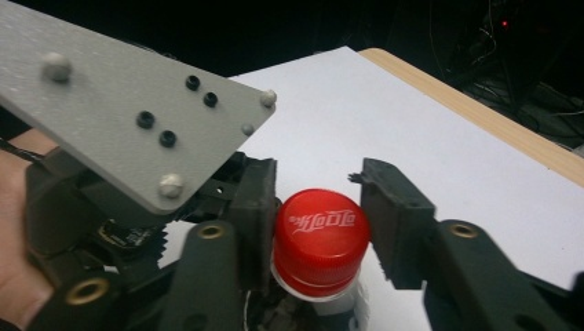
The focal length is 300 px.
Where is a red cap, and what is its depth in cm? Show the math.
Pixel: (321, 240)
Edges: (276, 229), (361, 257)
Size in the image = √((361 − 276)² + (257 − 229)²) = 89 px
Physical size ≈ 2.8 cm
Distance from the camera = focal length × physical size ÷ size in the image = 300 × 2.8 ÷ 89 = 9.4 cm
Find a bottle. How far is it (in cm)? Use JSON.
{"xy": [314, 299], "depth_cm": 9.9}
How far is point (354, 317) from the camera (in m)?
0.095
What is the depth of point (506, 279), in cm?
6.5
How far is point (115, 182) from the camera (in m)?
0.059
